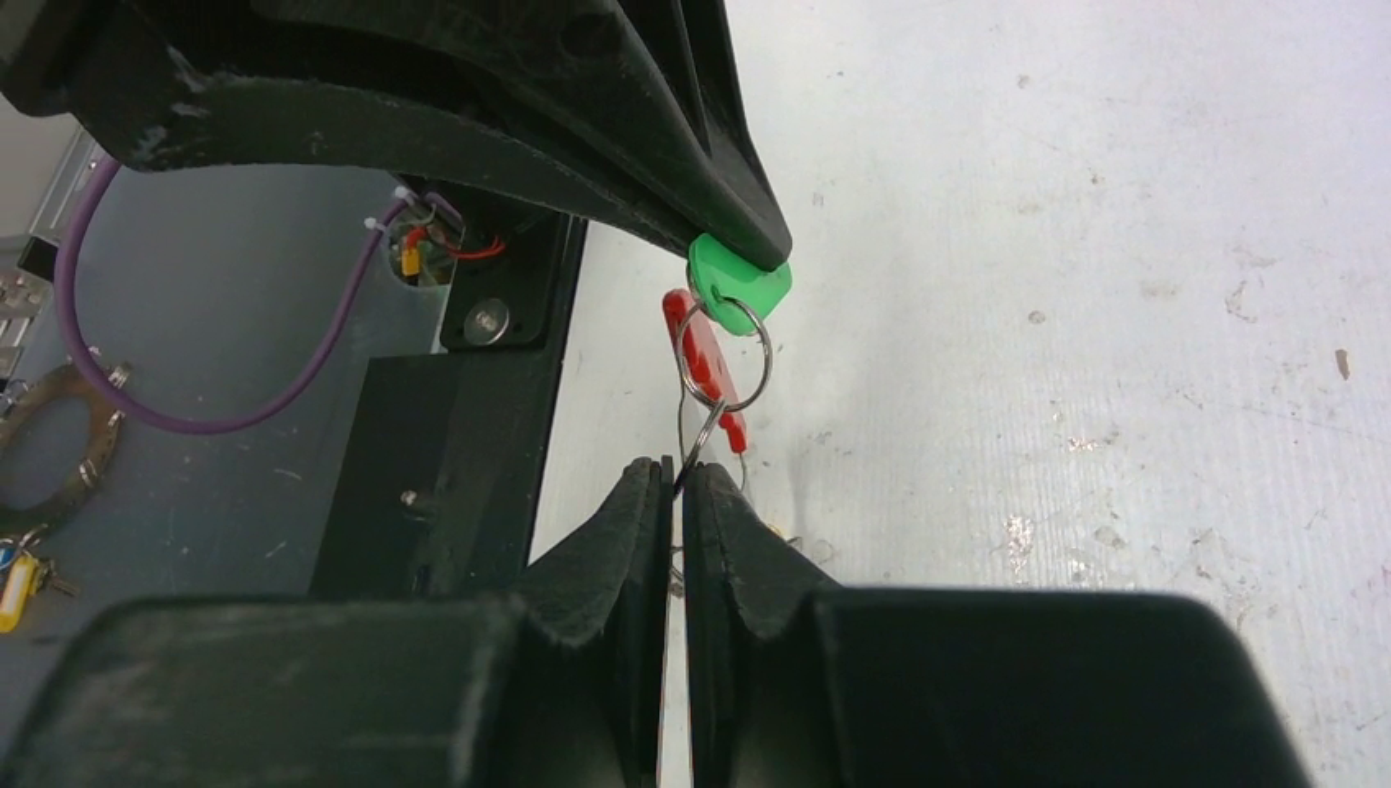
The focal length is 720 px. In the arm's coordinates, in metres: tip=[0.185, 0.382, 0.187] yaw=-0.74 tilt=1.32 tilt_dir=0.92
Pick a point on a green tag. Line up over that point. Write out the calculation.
Green tag: pixel (727, 278)
Where the gripper would land: (815, 603)
Offset right in the image ≈ 0.017 m (as if seen from straight overhead; perspective puts the point's pixel left of the landing spot)
Offset up in the image ≈ 0.035 m
Image right, in the arm's axes = (cos(yaw), sin(yaw)) = (cos(-0.74), sin(-0.74)) = (0.738, -0.674)
Image up, in the arm's axes = (-sin(yaw), cos(yaw)) = (0.674, 0.738)
Move = offset right × image right + offset up × image up = 0.017 × (0.738, -0.674) + 0.035 × (0.674, 0.738) = (0.036, 0.014) m
Goal = tip + move = (0.185, 0.382) + (0.036, 0.014) = (0.221, 0.396) m
Length of the move = √(0.036² + 0.014²) = 0.039 m
Already lined up (within 0.02 m)? 0.039 ≥ 0.02, so no
